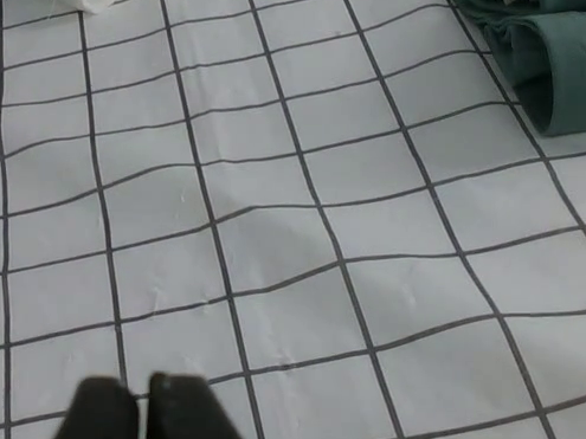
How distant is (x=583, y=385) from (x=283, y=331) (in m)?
0.108

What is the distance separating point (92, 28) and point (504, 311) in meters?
0.279

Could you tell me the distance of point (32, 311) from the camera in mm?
445

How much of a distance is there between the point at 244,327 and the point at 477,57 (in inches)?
7.49

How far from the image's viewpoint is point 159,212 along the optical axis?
18.79 inches

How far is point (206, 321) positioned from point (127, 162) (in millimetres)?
105

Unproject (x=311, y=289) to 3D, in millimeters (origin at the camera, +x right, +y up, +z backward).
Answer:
(7, -28, -440)

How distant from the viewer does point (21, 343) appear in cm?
43.3

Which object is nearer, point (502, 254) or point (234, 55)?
point (502, 254)

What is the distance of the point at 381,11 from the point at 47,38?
0.180 meters

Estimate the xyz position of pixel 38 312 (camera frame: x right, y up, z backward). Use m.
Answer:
(-0.107, -0.040, -0.443)

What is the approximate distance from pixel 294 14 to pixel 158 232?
0.162 metres

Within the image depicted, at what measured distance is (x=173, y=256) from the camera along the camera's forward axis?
459mm

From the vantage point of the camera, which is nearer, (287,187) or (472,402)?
(472,402)

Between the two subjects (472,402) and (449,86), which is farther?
(449,86)

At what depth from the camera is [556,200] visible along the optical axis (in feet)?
1.526

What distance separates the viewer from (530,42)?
0.491 meters

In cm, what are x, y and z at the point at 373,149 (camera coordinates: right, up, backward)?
(3.6, 3.2, -49.5)

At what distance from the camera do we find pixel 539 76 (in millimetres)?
497

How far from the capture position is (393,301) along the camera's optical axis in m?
0.432

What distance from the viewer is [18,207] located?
1.596 ft
